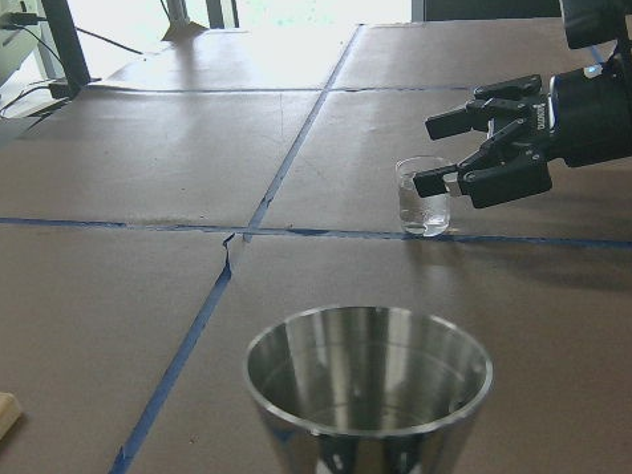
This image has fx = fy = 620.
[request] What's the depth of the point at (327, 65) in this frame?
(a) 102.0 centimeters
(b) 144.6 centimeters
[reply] (a)
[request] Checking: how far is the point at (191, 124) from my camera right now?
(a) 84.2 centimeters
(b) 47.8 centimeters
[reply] (a)
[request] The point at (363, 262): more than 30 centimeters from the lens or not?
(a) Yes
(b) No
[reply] (a)
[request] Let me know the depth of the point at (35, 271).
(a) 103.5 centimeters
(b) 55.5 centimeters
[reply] (b)
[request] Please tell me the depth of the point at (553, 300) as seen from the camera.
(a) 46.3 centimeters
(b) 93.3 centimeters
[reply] (a)
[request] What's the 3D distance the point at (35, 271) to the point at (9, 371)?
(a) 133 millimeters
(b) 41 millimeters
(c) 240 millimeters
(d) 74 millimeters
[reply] (a)
